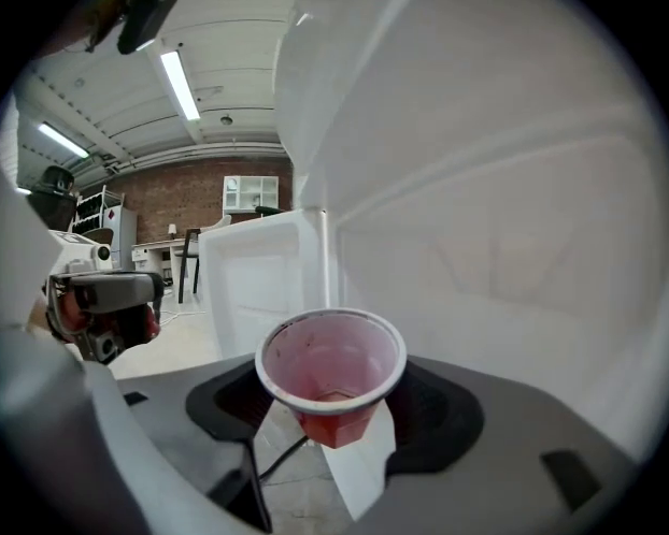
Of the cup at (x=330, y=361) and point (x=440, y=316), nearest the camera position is the cup at (x=330, y=361).
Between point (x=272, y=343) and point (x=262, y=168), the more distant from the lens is point (x=262, y=168).
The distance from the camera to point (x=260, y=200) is 275.2 centimetres.
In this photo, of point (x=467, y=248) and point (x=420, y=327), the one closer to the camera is point (x=467, y=248).
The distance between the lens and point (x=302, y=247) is 21.9 centimetres.
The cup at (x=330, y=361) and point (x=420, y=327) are 18.9 centimetres apart.
